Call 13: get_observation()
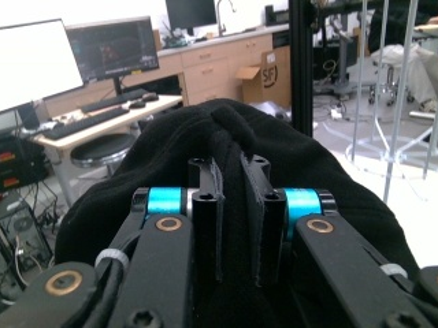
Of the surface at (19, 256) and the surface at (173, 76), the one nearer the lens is the surface at (19, 256).
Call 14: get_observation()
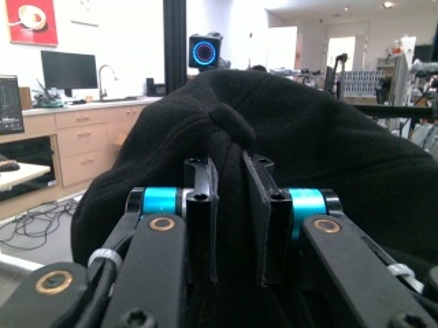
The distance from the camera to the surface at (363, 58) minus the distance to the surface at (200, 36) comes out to 12.5 ft.
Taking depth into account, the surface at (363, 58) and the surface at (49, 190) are 16.5 ft apart.
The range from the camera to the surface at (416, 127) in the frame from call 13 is 8.7 ft.
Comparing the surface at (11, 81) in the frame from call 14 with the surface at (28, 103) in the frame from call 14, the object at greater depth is the surface at (28, 103) in the frame from call 14.
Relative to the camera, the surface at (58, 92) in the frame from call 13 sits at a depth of 4.9 ft.
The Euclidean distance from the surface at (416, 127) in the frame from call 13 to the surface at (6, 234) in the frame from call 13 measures 10.0 ft.
